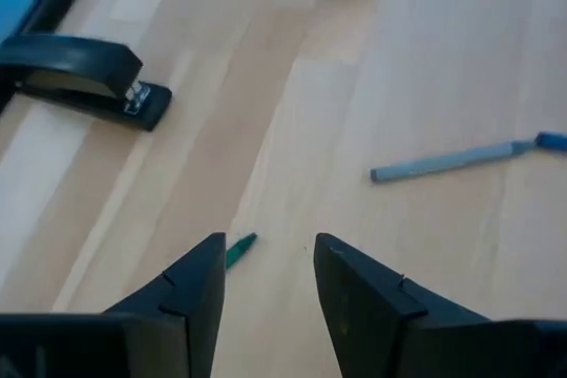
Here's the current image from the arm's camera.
Query: If a wipe transition reveals the image starting from the right edge, is the gripper revealed before or after the black stapler at (77,77)?
Result: before
Query: Would a right-to-left scan of this photo reach the black stapler at (77,77) before the small green stick at (240,250)?
Result: no
Query: If this photo were flipped upside down, would the small green stick at (240,250) appear below the black stapler at (77,77)?
Result: no
